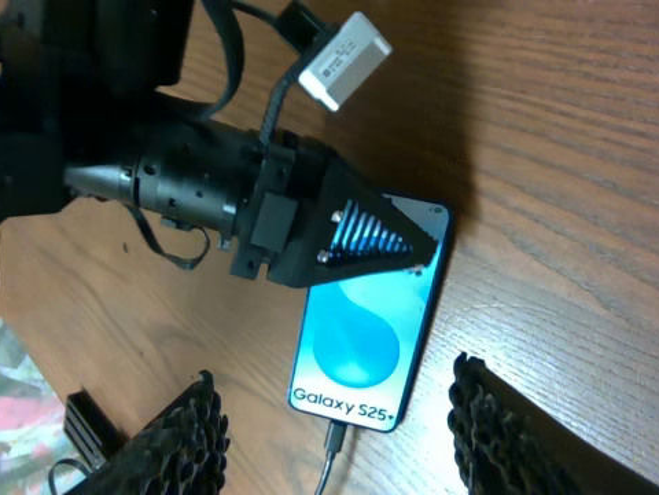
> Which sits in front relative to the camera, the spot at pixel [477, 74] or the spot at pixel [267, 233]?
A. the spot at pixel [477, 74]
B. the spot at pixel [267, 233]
B. the spot at pixel [267, 233]
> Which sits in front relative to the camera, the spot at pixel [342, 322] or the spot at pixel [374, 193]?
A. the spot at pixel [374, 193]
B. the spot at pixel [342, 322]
A. the spot at pixel [374, 193]
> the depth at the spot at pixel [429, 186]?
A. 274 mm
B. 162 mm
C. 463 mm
A. 274 mm
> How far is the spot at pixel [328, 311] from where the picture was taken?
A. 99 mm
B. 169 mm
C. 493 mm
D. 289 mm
D. 289 mm
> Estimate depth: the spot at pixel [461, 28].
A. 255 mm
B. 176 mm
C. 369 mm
A. 255 mm
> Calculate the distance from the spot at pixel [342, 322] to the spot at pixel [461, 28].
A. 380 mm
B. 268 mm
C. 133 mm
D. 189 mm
D. 189 mm
